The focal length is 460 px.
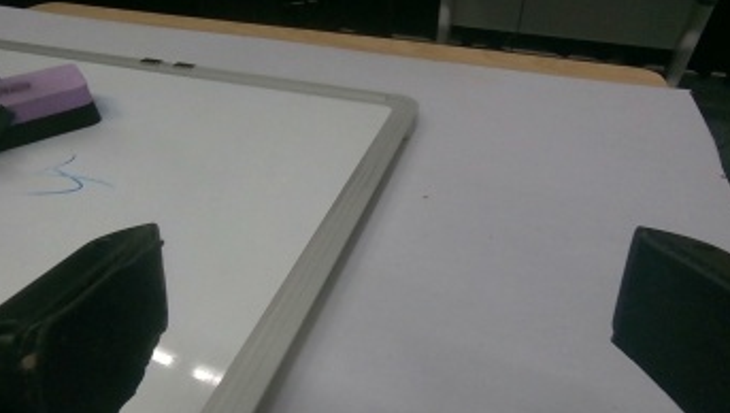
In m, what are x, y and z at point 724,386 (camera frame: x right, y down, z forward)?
(0.052, 0.026, 0.069)

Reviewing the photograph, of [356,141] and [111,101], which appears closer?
[356,141]

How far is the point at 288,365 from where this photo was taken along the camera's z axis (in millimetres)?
174

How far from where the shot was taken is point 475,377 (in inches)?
6.77

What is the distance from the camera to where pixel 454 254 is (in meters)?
0.223

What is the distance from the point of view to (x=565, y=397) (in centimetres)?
16.6

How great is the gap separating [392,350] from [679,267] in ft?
0.396

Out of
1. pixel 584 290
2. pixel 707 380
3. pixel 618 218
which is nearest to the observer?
pixel 707 380

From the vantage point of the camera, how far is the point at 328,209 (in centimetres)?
24.0

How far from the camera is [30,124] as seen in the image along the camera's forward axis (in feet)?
0.928

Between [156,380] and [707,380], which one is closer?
[707,380]

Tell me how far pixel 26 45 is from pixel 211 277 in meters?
0.376

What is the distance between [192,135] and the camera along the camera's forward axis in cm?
29.7

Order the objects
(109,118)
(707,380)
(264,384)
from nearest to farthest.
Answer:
1. (707,380)
2. (264,384)
3. (109,118)

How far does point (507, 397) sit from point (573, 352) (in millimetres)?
35

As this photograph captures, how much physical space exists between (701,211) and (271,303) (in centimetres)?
22.8

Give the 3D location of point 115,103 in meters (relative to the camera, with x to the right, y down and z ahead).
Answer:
(-0.183, -0.076, 0.331)

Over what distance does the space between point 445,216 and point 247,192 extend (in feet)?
0.351

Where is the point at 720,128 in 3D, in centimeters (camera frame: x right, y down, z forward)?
(124.6, -27.2, 168.6)

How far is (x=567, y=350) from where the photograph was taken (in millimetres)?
182

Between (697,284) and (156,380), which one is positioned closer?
(697,284)

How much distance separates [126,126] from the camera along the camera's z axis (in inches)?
11.98

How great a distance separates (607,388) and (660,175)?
16.1 centimetres
